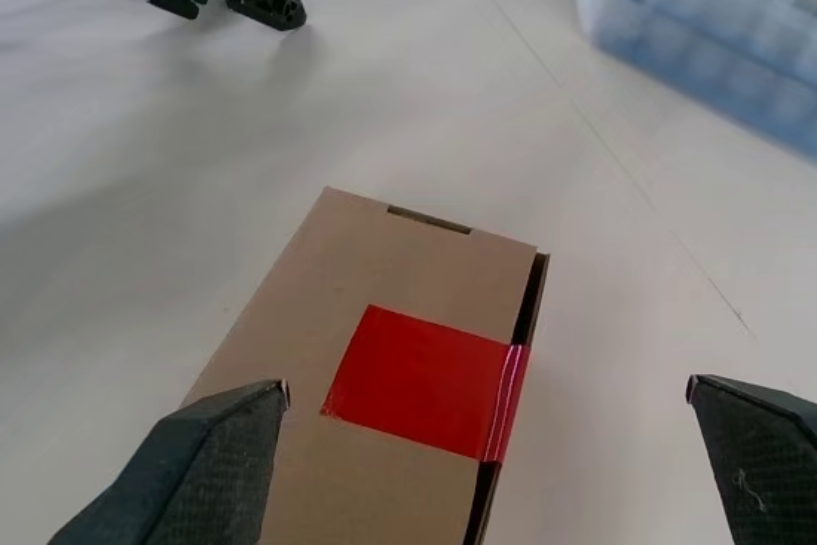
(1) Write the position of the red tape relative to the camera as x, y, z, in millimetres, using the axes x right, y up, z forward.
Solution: (-13, -11, 182)
